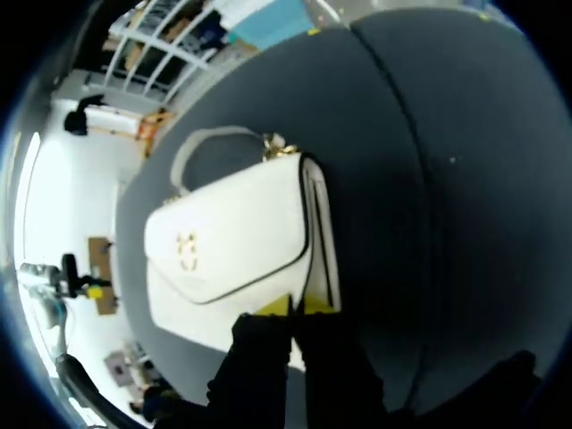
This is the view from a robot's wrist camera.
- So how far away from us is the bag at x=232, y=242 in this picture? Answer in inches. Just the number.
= 4.8
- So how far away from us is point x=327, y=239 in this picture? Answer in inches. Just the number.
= 4.7
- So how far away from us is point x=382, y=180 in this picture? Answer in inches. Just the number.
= 4.4
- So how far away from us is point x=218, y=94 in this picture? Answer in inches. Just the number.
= 8.4
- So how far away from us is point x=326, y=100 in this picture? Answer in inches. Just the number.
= 5.2
